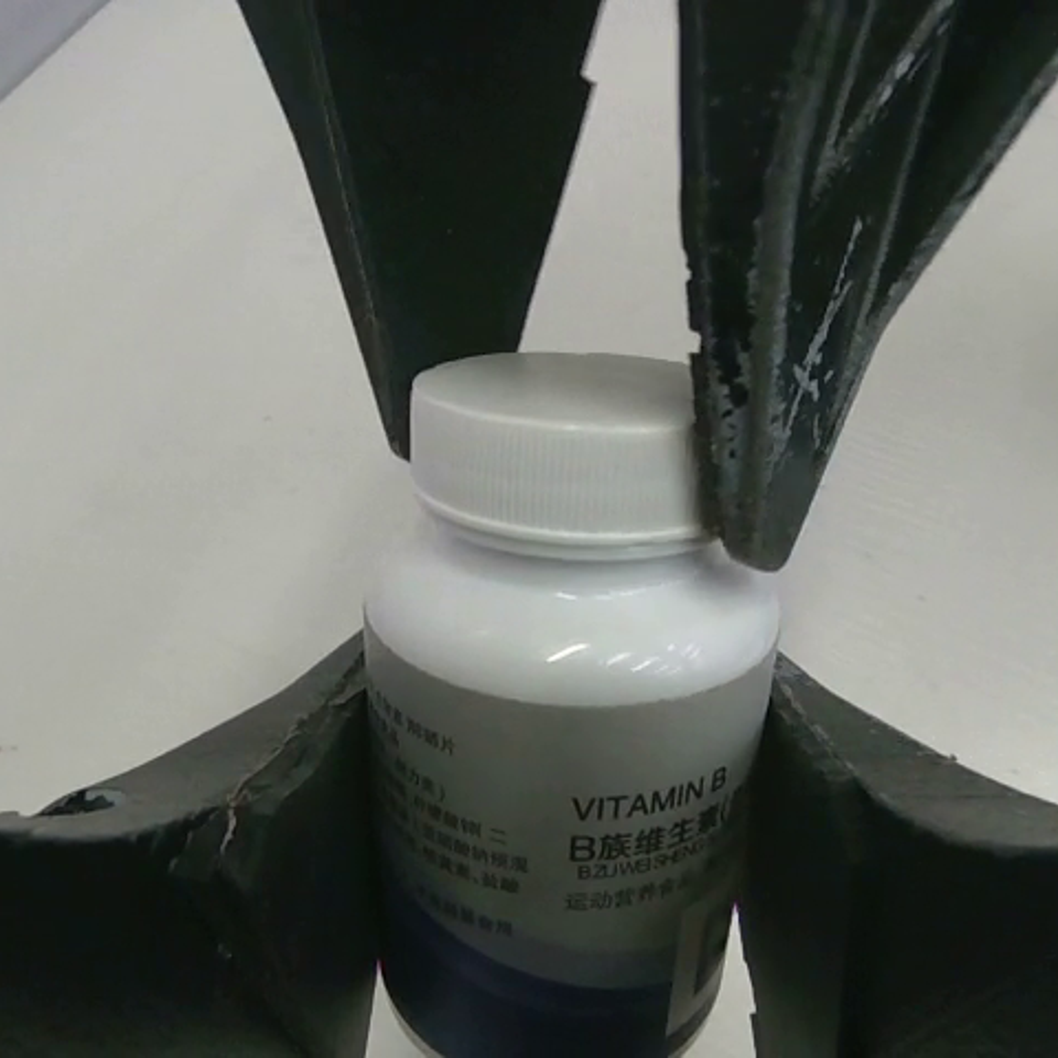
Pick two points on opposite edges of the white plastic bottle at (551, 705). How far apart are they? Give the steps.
True size ≈ 4.6 cm
Edge pixels: (371, 705), (765, 705)
Size in pixels = 765 − 371 = 394 px
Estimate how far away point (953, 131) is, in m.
0.087
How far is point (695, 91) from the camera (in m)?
0.065
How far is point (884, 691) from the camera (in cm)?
30.4
